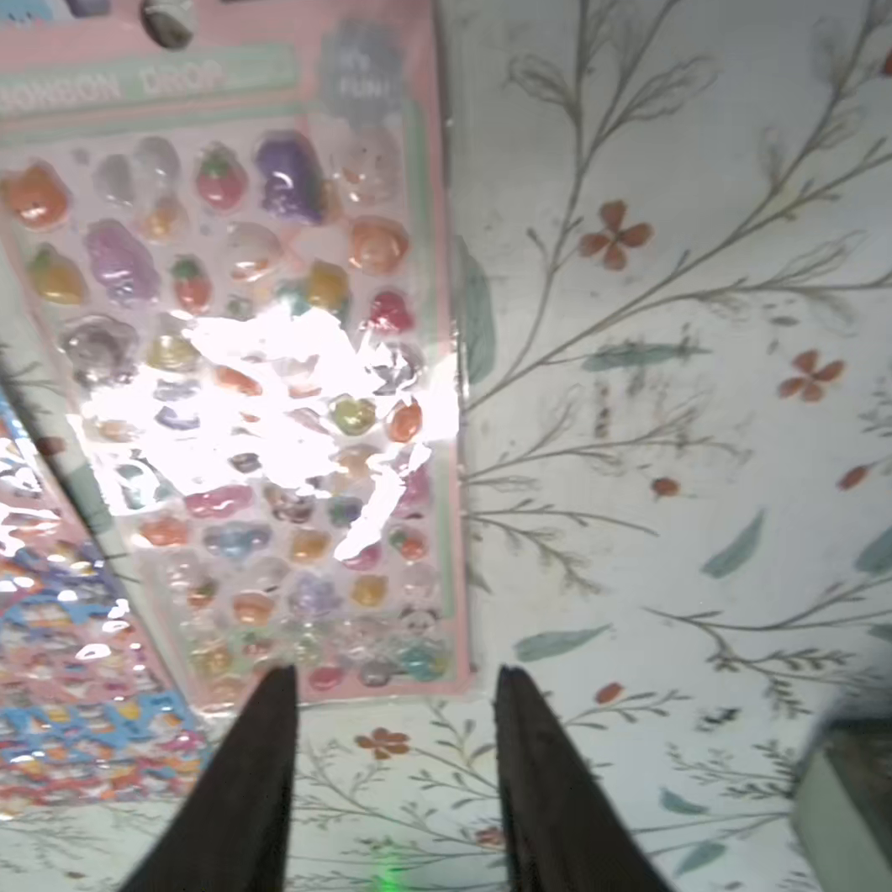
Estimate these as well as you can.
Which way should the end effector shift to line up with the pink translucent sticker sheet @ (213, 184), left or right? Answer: left
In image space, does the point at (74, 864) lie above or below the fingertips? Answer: below
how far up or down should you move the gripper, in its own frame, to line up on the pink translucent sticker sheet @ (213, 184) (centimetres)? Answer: up: 6.9
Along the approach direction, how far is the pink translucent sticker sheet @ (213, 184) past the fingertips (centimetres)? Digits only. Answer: 5.8
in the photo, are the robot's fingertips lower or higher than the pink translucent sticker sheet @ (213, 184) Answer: lower
